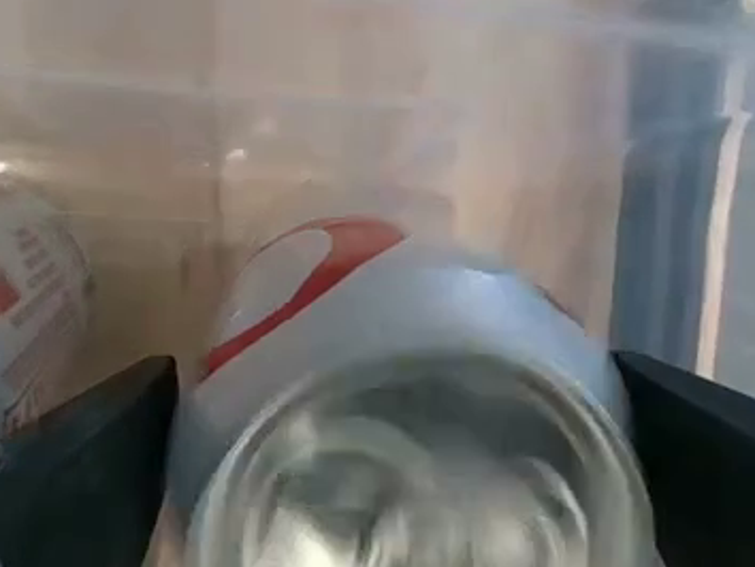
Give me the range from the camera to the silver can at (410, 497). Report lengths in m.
0.086
